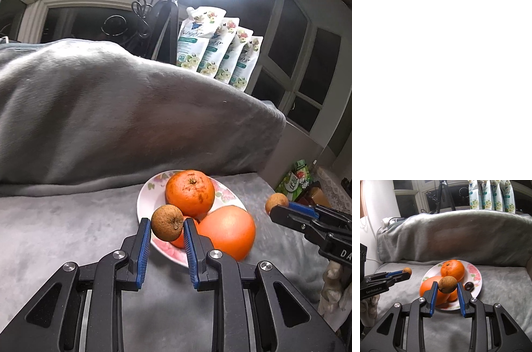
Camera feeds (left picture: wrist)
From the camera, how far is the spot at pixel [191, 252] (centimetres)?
approx. 8.4 cm
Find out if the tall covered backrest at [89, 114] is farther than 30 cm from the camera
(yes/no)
no
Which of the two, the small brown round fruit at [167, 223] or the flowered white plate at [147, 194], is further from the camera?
the flowered white plate
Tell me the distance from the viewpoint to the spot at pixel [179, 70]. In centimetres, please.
approx. 19.6 cm
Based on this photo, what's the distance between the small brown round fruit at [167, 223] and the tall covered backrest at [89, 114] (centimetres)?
approx. 15.9 cm
